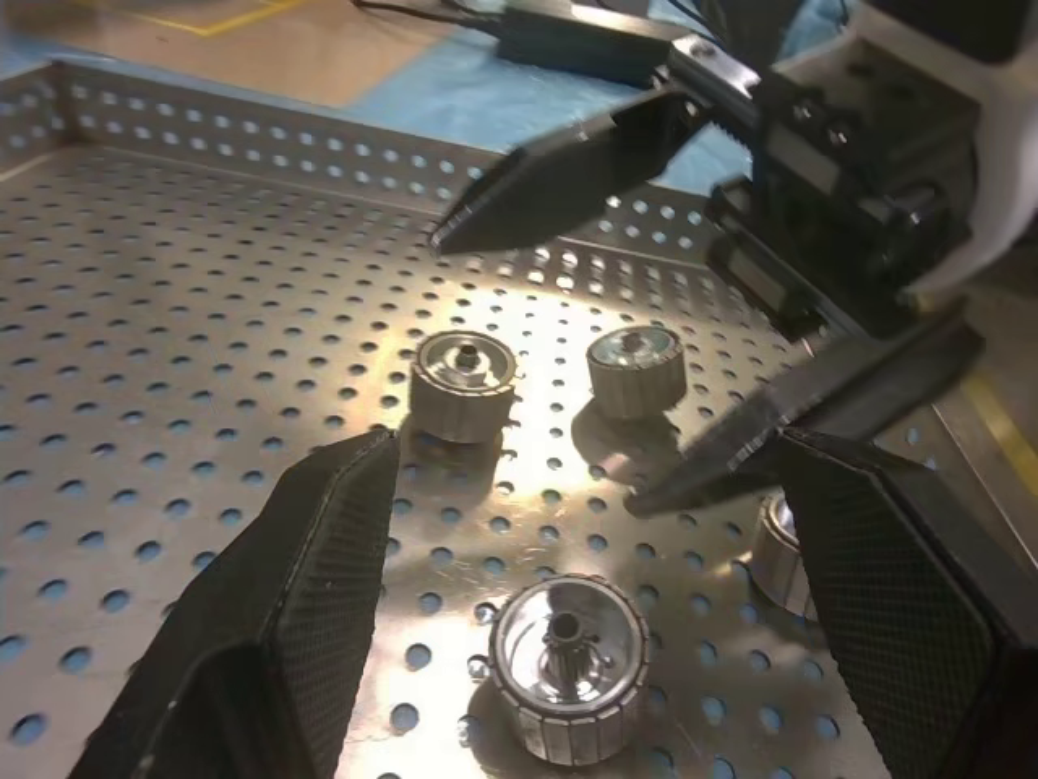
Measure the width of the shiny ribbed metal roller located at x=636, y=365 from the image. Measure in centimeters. 3 centimeters
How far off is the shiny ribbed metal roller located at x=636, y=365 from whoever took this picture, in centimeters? 22 centimeters
